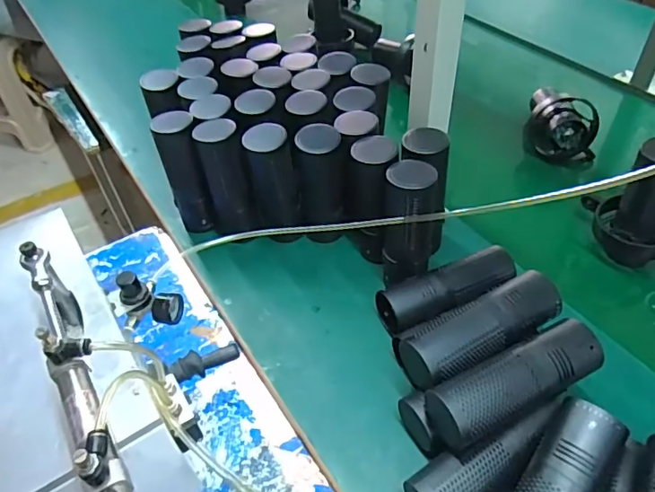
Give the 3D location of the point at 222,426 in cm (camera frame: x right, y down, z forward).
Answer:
(-11.4, 19.6, 54.9)

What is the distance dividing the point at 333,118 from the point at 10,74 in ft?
6.375

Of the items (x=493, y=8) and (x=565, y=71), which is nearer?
(x=565, y=71)

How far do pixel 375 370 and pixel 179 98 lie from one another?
1.477ft

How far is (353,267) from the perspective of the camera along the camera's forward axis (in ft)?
2.181

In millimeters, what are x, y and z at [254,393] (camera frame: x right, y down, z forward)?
(-83, 168, 575)

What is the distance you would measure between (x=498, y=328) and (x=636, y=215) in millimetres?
264

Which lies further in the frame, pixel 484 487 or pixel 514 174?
pixel 514 174

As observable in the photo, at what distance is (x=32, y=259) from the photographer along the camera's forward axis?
0.435 meters

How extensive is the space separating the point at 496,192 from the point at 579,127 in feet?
0.570

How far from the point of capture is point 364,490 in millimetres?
479

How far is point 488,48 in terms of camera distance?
113.7 cm

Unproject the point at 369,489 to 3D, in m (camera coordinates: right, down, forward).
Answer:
(0.039, 0.231, 0.478)

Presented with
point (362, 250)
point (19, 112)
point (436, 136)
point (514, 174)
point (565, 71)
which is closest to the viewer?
point (436, 136)

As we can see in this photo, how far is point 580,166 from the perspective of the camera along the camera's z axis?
84.0cm

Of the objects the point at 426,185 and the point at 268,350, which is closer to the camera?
the point at 426,185

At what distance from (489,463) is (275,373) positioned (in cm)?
24.2

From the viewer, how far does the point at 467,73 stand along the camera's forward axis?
3.537ft

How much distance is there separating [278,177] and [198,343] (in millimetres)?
227

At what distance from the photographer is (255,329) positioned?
24.01 inches

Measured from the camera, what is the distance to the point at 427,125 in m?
0.622

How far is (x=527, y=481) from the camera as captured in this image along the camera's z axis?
41.9 cm

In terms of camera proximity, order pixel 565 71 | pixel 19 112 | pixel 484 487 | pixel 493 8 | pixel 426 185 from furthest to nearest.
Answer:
pixel 19 112 → pixel 493 8 → pixel 565 71 → pixel 426 185 → pixel 484 487
